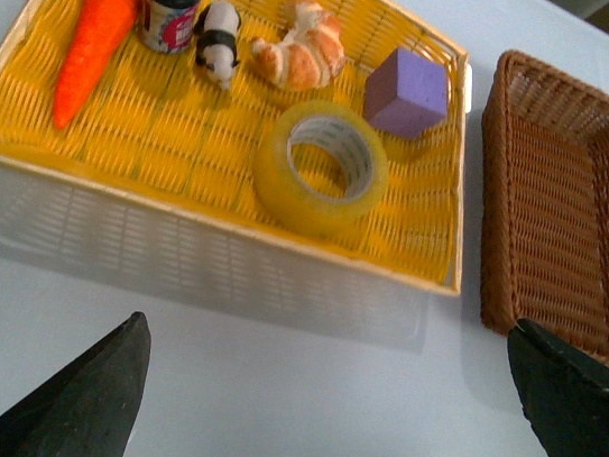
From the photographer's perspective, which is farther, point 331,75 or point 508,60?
point 508,60

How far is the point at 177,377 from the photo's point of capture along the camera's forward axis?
32.7 centimetres

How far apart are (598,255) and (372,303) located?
32.4 cm

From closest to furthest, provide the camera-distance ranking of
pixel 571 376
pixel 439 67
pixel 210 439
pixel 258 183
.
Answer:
pixel 571 376, pixel 210 439, pixel 258 183, pixel 439 67

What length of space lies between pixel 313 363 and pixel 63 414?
1.059 ft

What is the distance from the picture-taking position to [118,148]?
13.98 inches

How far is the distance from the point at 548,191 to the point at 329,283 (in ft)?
1.066

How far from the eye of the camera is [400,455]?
1.256ft

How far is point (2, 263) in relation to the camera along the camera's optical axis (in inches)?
11.87

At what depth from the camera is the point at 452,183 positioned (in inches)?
16.83

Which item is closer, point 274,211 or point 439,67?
point 274,211

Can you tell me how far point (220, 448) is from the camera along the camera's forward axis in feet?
1.067

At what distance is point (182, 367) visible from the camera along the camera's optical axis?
33.0 cm

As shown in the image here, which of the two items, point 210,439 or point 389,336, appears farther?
point 389,336

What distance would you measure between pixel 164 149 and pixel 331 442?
279mm

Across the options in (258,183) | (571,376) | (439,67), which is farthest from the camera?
(439,67)

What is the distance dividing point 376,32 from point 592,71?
42.3 centimetres

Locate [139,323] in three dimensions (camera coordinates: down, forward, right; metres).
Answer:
(0.020, 0.093, -0.035)

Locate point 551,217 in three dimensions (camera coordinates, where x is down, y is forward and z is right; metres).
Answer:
(-0.013, 0.539, 0.291)

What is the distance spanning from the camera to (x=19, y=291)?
301mm

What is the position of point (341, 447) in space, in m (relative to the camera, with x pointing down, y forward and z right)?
(0.179, 0.364, 0.030)

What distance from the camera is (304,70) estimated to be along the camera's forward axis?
0.411m

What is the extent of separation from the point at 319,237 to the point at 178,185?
0.416ft
